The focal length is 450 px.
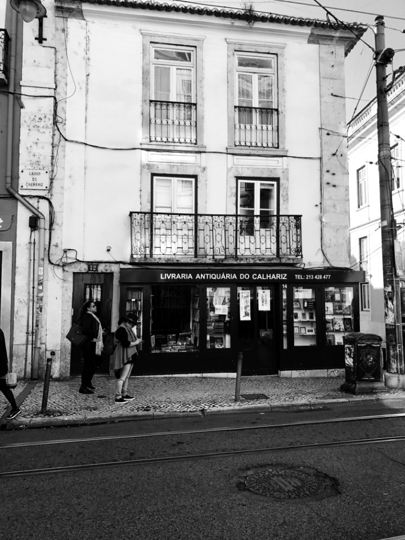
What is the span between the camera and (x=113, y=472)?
499cm

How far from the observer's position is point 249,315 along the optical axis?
11742mm

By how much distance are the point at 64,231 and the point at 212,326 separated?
441 cm

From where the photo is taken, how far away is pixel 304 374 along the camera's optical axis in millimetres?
11812

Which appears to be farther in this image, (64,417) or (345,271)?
(345,271)

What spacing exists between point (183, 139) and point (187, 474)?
9156 mm

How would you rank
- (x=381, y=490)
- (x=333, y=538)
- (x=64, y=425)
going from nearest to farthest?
(x=333, y=538), (x=381, y=490), (x=64, y=425)

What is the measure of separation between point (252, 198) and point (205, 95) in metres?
3.04

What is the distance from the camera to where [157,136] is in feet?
39.3

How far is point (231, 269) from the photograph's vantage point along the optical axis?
11.5 metres

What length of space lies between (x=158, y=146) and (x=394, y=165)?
1189 centimetres

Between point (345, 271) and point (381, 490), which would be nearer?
point (381, 490)

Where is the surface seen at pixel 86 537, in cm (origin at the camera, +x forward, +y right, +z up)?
(358, -91, -211)

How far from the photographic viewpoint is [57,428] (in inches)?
279

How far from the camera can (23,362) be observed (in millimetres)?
10656

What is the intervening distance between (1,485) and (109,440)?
186 cm

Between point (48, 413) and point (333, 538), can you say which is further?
point (48, 413)

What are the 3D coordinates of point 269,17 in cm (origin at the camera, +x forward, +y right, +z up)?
(1229, 182, 686)

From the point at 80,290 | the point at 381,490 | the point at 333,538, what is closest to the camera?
the point at 333,538

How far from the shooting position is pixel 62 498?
4309 mm

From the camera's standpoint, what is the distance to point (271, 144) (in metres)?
12.5

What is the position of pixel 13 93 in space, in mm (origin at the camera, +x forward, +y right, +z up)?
(10984, -4573, 4287)

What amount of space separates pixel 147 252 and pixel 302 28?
7.60 metres
